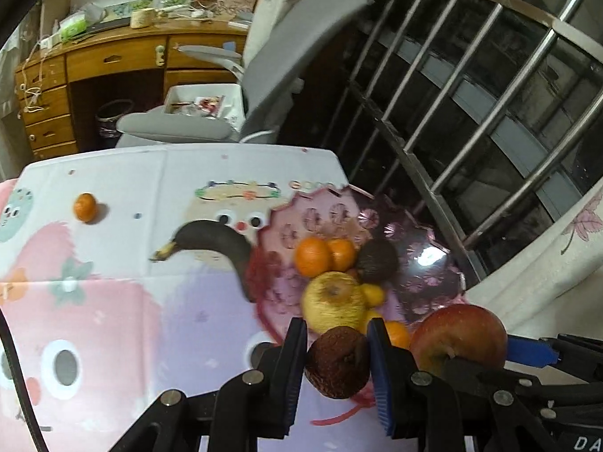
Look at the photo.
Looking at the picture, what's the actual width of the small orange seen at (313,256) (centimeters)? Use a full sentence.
Edge to edge, the small orange seen at (313,256) spans 4.1 centimeters.

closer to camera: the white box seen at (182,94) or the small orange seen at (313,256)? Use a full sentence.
Between the white box seen at (182,94) and the small orange seen at (313,256), the lens is nearest to the small orange.

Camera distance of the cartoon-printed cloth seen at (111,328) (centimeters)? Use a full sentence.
Along the camera's viewing axis, the cartoon-printed cloth seen at (111,328) is 22.0 centimeters out.

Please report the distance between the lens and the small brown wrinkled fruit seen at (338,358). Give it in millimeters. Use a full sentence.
Seen from the camera, the small brown wrinkled fruit seen at (338,358) lies at a depth of 104 millimeters.

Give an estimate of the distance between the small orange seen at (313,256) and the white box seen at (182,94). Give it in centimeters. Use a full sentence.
As the crow flies, the small orange seen at (313,256) to the white box seen at (182,94) is 84.0 centimeters.

